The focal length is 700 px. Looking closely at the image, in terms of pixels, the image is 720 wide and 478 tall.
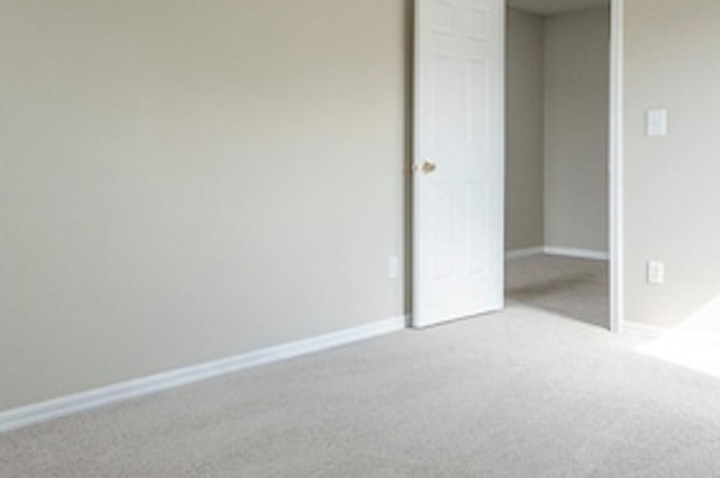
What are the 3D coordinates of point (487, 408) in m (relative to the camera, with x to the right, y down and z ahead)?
(0.52, 0.67, 3.06)

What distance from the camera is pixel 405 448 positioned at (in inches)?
105

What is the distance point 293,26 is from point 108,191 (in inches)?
52.3

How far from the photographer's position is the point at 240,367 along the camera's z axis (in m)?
3.53

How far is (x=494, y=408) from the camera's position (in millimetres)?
3058

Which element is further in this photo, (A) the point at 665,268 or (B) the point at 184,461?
(A) the point at 665,268

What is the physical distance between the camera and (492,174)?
185 inches

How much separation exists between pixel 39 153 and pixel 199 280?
37.7 inches

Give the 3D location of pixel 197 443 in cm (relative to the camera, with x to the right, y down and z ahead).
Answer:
(-60, 72, 268)

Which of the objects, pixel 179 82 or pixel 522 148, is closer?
pixel 179 82

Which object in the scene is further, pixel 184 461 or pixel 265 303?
pixel 265 303

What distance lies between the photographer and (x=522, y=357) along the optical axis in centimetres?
377

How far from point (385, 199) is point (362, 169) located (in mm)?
273

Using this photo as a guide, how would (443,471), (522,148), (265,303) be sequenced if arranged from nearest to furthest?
(443,471) → (265,303) → (522,148)

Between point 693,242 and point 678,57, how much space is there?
3.40ft

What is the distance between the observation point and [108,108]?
290 centimetres

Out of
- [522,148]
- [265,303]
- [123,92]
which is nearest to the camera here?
[123,92]

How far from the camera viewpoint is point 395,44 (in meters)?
4.14

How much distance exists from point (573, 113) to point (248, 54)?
4.77 meters

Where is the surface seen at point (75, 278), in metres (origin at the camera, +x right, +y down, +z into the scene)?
(-1.17, 0.14, 2.90)

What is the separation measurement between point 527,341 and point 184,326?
75.4 inches

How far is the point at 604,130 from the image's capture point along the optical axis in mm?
6948

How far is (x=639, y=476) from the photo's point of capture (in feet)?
8.03
